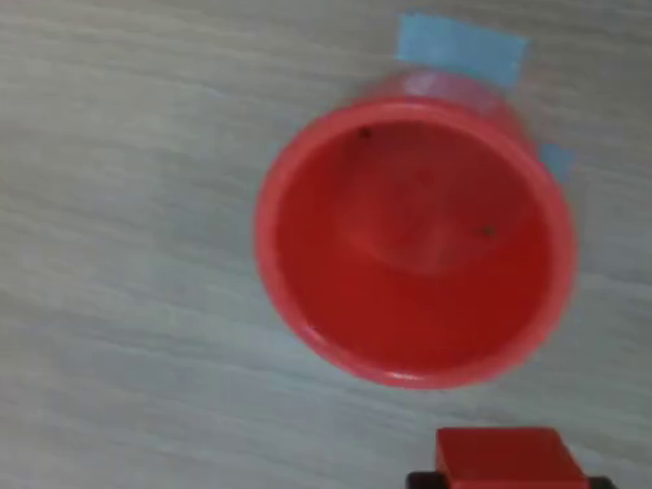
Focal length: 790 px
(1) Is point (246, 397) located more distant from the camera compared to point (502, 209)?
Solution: Yes
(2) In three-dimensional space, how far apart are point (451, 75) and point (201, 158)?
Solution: 10.5 cm
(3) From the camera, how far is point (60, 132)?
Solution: 32.7 cm
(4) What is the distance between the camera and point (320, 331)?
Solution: 25.5 cm
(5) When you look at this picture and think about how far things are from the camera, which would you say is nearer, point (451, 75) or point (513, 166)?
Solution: Point (513, 166)
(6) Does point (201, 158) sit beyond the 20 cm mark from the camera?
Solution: Yes
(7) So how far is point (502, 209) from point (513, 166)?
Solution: 7.9 cm
